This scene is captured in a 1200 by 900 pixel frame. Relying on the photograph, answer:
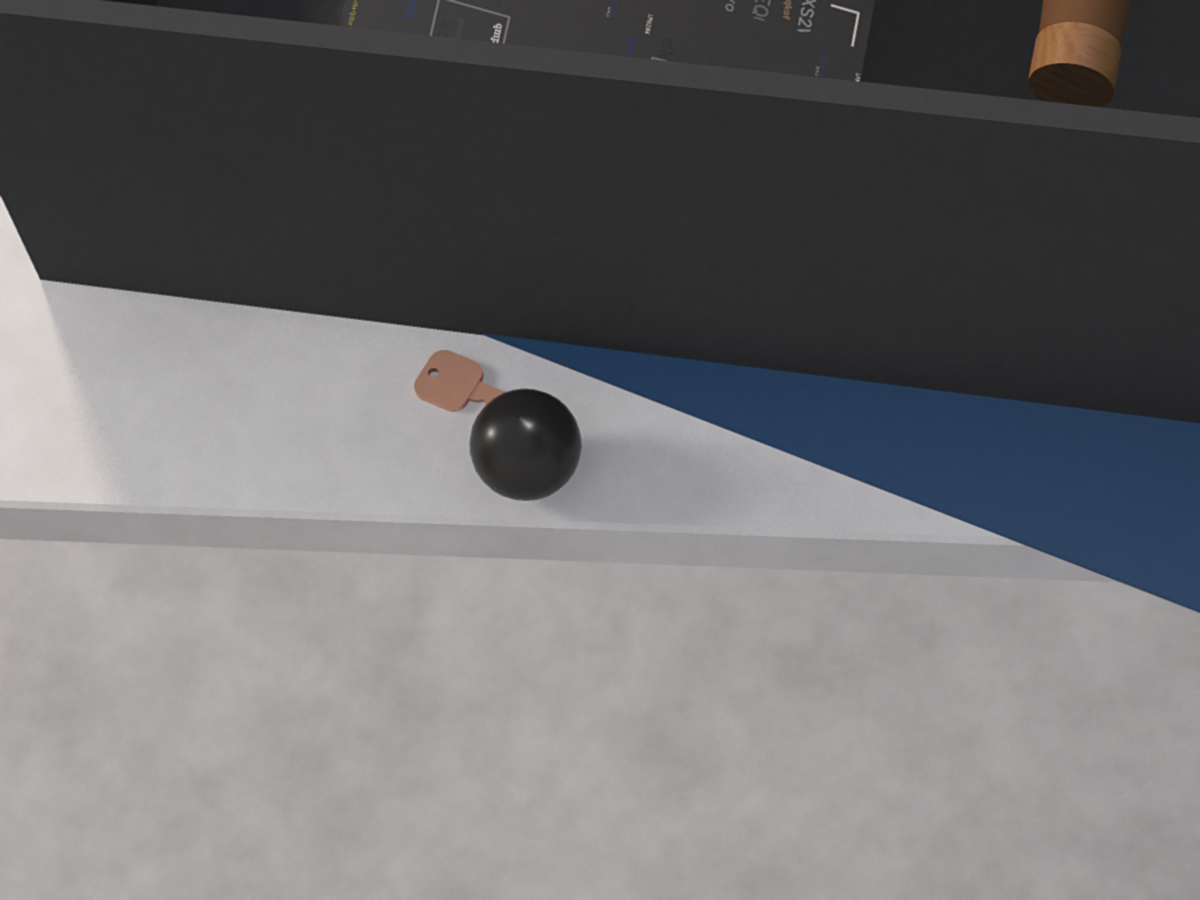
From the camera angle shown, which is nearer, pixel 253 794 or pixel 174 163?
pixel 174 163

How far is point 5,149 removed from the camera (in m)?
1.169

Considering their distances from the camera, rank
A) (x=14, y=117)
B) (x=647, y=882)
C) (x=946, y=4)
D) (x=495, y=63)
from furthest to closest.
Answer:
(x=647, y=882), (x=946, y=4), (x=14, y=117), (x=495, y=63)

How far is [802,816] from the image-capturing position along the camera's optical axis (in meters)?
1.821

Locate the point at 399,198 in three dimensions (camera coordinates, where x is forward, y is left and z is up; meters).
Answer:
(1.142, 0.070, 0.087)

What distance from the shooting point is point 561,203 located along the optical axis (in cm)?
112.2

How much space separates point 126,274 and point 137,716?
28.01 inches

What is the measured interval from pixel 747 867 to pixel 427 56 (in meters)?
0.837

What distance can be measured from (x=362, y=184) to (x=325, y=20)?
172mm

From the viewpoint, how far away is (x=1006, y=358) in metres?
1.148

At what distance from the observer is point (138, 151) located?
1.151 metres

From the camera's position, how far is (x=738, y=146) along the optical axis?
107.0 cm

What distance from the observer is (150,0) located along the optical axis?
1.297m

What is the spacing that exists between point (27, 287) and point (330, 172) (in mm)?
168

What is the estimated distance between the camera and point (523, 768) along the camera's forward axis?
185.5 cm

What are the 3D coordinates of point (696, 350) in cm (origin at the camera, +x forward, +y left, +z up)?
(118.8, -3.5, 3.6)

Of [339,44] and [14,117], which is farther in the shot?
[14,117]

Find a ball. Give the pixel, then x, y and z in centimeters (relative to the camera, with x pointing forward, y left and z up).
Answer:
(525, 444), at (114.2, 2.6, 0.2)
